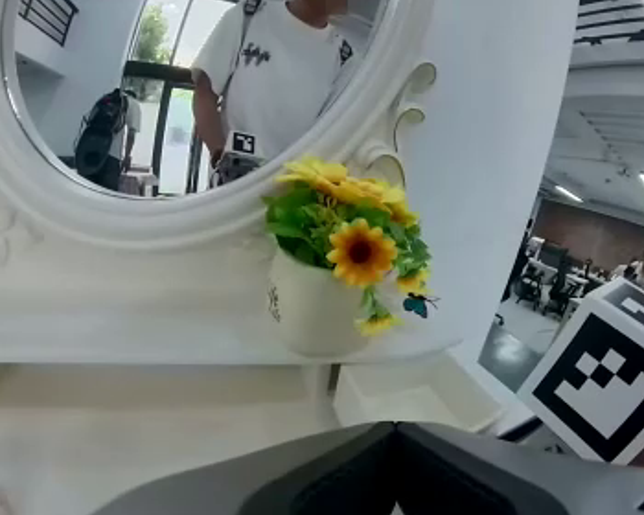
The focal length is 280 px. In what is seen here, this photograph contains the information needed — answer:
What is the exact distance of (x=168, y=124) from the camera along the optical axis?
0.292 metres

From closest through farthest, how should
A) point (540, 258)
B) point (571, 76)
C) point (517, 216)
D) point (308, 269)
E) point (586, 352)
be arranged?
1. point (586, 352)
2. point (308, 269)
3. point (517, 216)
4. point (571, 76)
5. point (540, 258)

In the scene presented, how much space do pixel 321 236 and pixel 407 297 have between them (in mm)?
139

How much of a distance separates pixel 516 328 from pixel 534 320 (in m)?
0.695

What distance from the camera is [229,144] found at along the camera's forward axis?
1.015ft

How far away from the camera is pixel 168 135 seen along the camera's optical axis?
29.6 cm

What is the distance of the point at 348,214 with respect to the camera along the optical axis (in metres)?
0.200

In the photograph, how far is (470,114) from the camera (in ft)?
1.211

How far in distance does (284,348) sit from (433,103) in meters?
0.370

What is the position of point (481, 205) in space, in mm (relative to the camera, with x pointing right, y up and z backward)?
(278, 100, -435)

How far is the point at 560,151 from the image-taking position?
123.39 inches

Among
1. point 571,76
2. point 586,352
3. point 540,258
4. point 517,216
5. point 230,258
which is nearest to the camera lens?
point 586,352

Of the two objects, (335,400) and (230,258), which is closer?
(335,400)

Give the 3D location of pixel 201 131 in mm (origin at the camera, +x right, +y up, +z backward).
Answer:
(-138, 139, -303)

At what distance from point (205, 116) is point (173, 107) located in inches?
1.45

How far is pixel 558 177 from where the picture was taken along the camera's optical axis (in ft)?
11.411

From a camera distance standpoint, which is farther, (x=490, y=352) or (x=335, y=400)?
(x=490, y=352)

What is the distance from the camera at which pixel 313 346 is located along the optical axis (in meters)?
0.236

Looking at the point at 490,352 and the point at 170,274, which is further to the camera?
the point at 490,352

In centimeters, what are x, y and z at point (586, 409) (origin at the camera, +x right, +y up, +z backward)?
(11.2, -6.7, -7.4)

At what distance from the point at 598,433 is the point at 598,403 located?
0.014 m

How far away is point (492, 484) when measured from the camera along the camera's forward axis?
44 mm

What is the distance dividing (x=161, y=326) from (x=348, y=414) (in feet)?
0.660
